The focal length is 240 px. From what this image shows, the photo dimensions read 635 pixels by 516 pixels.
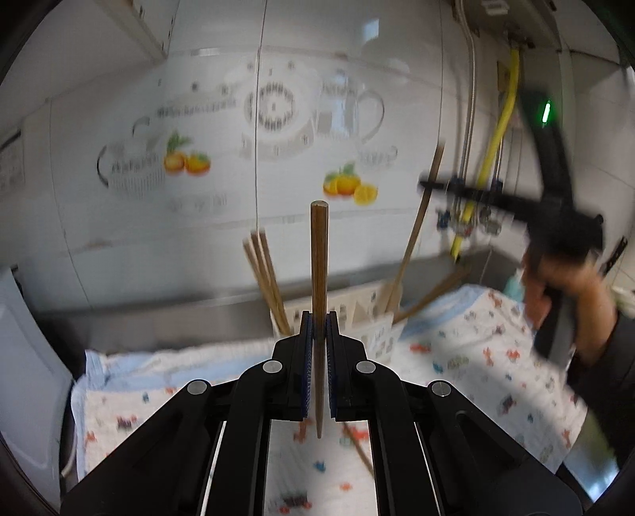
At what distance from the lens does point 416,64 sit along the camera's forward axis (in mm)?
301

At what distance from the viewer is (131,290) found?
1.004 feet

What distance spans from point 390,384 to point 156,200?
1.105 feet

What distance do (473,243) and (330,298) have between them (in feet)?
1.592

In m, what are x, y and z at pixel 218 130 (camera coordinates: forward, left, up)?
(0.264, 0.130, 0.161)

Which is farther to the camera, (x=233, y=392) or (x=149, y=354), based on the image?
(x=149, y=354)

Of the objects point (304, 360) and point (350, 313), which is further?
point (350, 313)

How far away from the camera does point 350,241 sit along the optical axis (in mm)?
422

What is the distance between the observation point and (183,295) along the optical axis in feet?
1.141

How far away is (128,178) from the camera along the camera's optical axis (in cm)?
23.9

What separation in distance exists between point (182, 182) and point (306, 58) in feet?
0.779

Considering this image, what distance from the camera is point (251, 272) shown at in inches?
14.89

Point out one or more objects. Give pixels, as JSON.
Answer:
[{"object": "chopstick", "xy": [318, 278]}]

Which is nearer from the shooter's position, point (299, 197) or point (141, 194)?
point (141, 194)

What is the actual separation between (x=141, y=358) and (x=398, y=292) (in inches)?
17.63

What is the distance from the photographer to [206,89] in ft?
0.755

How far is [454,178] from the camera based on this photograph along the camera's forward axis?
0.428m

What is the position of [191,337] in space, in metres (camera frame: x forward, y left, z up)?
(0.353, 0.215, -0.136)
